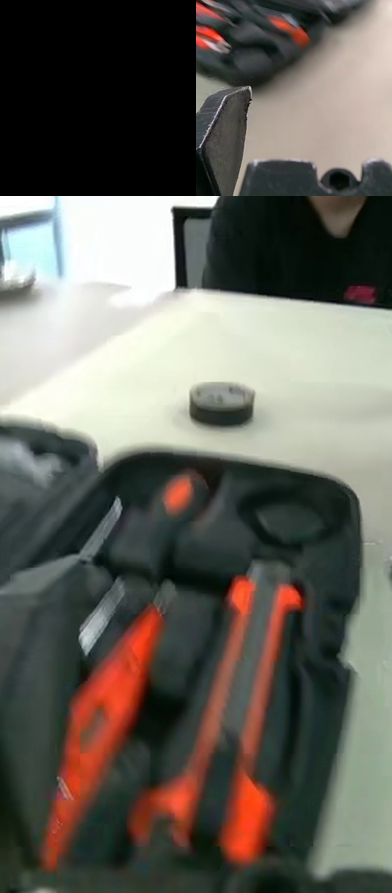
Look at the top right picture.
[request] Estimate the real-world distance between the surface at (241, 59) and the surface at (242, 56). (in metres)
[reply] 0.005 m
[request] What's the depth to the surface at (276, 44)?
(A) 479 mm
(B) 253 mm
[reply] (B)
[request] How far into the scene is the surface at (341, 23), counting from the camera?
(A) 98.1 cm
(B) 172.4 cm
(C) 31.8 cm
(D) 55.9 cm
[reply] (C)
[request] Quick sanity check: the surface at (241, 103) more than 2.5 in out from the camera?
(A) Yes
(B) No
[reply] (A)
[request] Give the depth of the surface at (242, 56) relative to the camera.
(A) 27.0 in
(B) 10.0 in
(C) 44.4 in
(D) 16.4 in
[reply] (B)
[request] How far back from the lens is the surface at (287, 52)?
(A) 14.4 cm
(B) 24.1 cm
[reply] (B)
